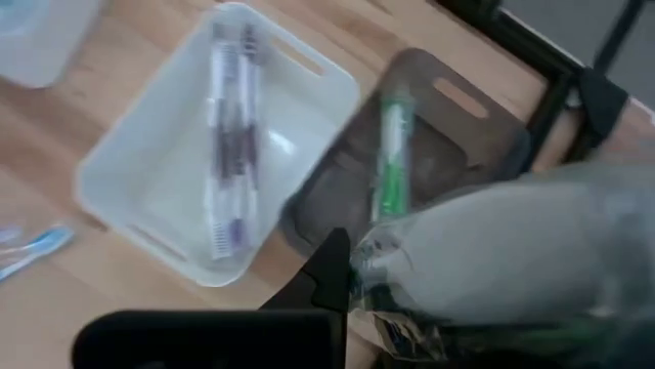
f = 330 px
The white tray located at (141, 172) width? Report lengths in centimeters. 13.7 centimetres
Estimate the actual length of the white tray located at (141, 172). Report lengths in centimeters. 19.7 centimetres
